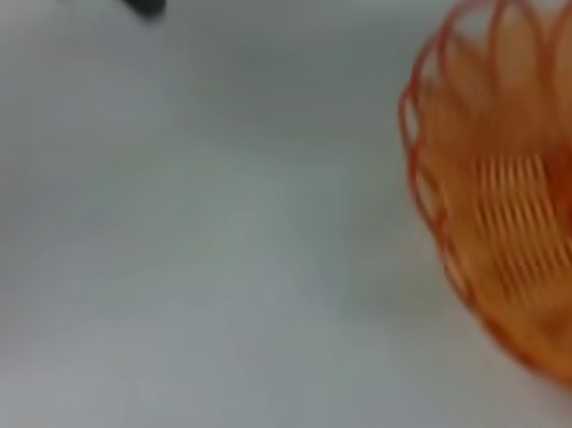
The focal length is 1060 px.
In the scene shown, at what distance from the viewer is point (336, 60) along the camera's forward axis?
0.466m

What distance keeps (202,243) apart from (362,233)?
6.5cm

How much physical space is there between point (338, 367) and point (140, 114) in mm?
158

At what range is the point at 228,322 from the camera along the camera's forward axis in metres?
0.401

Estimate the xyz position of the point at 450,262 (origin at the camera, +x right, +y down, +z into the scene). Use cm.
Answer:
(6.1, 1.8, 38.8)

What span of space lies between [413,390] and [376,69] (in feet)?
0.502

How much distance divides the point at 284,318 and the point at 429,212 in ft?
0.227

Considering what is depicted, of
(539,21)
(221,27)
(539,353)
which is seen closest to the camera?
(539,353)

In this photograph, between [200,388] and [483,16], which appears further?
[483,16]

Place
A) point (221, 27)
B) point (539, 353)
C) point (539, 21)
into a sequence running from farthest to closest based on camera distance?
point (221, 27) > point (539, 21) > point (539, 353)

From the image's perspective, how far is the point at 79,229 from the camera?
442 millimetres

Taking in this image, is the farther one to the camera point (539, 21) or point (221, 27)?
point (221, 27)

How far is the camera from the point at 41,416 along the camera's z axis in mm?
395

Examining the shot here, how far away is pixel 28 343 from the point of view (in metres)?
0.415

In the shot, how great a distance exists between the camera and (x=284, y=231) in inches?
16.53

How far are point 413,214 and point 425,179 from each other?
1.4cm

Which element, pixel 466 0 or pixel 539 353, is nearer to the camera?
pixel 539 353

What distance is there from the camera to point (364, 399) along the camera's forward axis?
1.217 feet

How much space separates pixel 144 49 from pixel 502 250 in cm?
20.1

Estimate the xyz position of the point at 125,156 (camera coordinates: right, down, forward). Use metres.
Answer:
(-0.069, -0.025, 0.460)

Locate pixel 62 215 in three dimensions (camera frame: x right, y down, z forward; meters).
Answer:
(-0.093, 0.001, 0.448)

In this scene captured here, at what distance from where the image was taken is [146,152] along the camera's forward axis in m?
0.459

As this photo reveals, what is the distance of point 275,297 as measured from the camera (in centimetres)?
40.3
